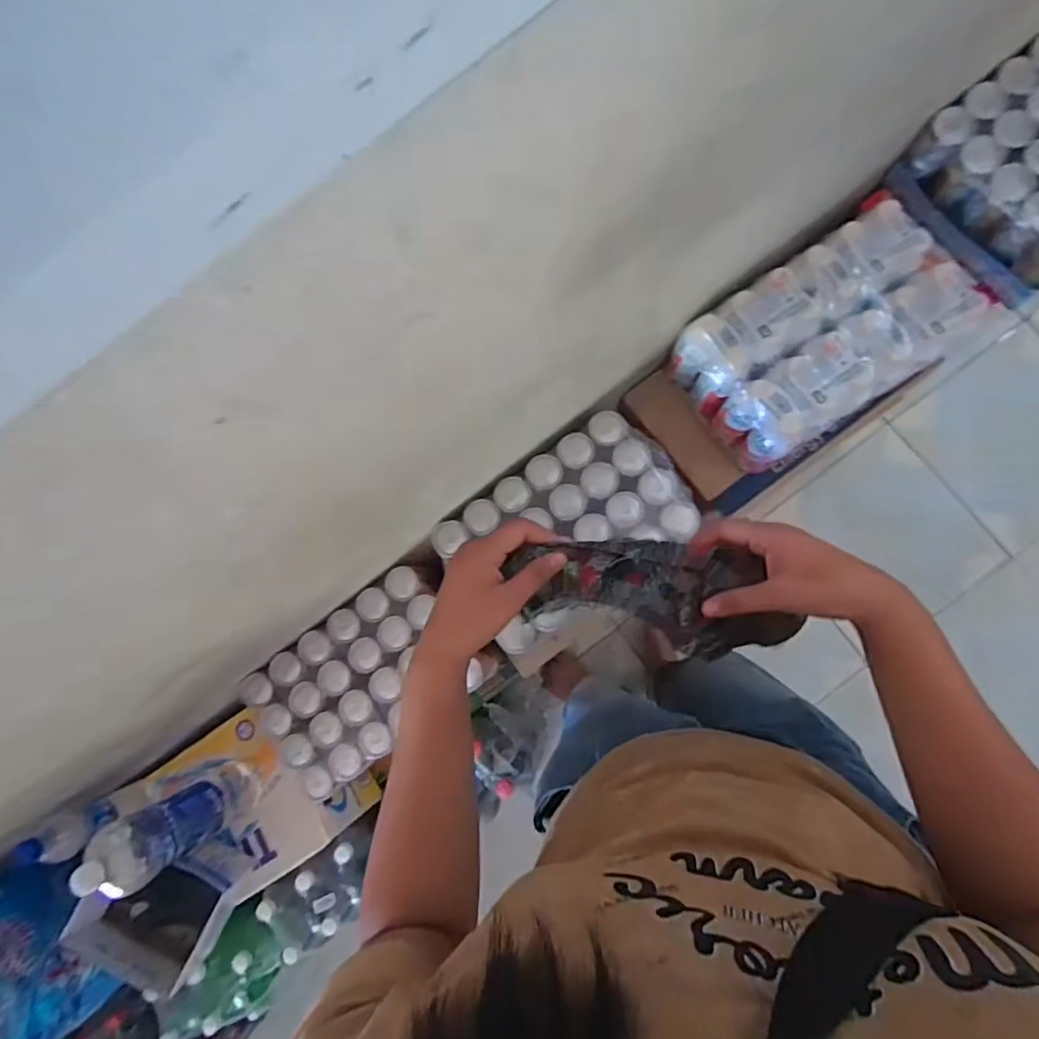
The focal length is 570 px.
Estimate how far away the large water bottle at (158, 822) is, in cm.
81.1
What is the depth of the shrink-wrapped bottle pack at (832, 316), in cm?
82.3
